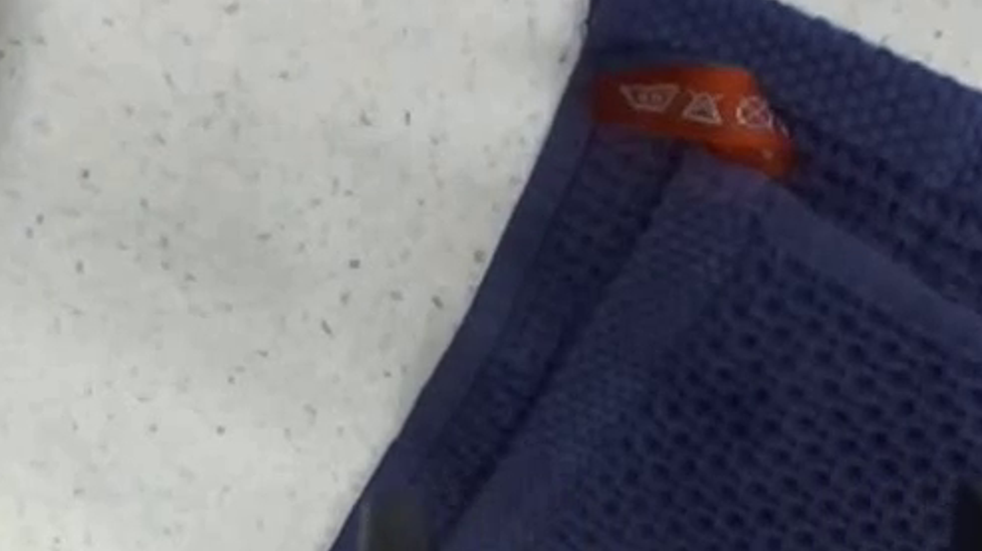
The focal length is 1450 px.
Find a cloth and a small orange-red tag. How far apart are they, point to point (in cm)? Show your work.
Cloth: at (757, 353), depth: about 25.4 cm
Small orange-red tag: at (678, 100), depth: about 23.2 cm
Difference in the image plane: about 4.3 cm
Depth difference = 25.4 - 23.2 = 2.2 cm
Total distance = sqrt(difference in the image plane^2 + depth difference^2) = sqrt(4.3^2 + 2.2^2) = 4.8 cm
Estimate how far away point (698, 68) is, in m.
0.229
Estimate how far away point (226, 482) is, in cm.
32.0
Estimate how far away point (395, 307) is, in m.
0.285
